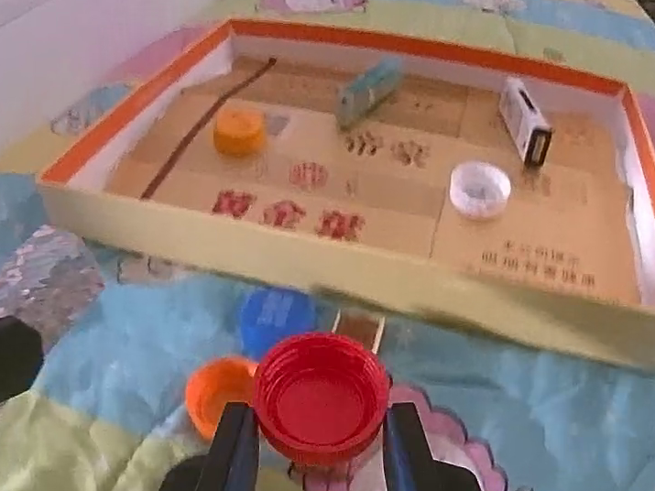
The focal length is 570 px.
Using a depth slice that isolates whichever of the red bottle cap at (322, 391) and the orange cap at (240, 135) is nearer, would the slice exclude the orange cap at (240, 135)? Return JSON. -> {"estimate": "yes"}
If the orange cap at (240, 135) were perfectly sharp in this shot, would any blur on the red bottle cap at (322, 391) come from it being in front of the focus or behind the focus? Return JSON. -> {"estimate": "in front of the focus"}
